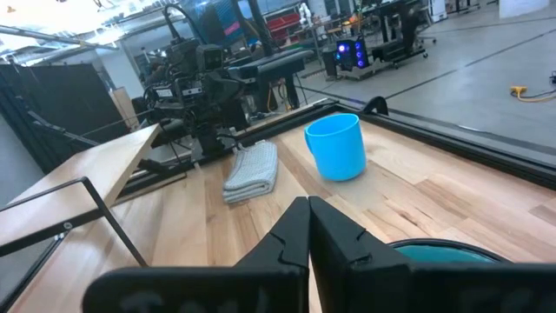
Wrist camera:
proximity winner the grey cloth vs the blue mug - The blue mug.
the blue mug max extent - 117 mm.
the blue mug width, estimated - 82 mm.
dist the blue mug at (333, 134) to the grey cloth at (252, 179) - 173 mm.
